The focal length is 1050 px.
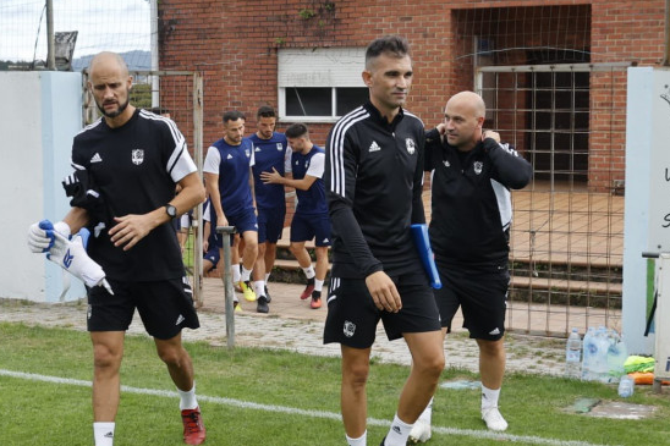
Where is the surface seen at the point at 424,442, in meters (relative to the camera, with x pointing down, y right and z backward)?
(1.22, 0.50, -5.83)

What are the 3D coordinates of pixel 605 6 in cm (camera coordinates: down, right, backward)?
(-323, 404, -1558)

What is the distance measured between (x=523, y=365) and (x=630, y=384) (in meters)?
1.13

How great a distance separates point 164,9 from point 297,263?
24.9ft

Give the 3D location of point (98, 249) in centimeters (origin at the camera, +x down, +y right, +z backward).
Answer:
(14, -121, -541)

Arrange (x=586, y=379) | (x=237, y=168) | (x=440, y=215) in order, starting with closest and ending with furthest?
(x=440, y=215)
(x=586, y=379)
(x=237, y=168)

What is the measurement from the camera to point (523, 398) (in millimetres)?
7015

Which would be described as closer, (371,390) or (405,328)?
(405,328)

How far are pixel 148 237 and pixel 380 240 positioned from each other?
49.4 inches

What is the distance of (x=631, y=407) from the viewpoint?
6815 millimetres

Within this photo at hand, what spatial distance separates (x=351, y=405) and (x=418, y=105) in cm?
1193

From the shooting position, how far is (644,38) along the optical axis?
15.4m

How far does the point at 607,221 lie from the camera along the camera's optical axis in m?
12.1

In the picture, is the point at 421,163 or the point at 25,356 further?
the point at 25,356

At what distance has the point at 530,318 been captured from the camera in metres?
9.73

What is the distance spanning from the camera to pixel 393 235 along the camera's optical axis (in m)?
4.94

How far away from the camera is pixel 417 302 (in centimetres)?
496

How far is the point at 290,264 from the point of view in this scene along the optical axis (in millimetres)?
12928

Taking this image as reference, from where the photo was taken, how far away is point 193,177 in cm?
543

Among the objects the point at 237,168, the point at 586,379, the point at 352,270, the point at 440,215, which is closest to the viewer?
the point at 352,270

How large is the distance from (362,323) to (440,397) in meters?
2.30

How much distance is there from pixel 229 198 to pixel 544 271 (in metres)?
3.40

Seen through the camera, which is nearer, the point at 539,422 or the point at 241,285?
the point at 539,422
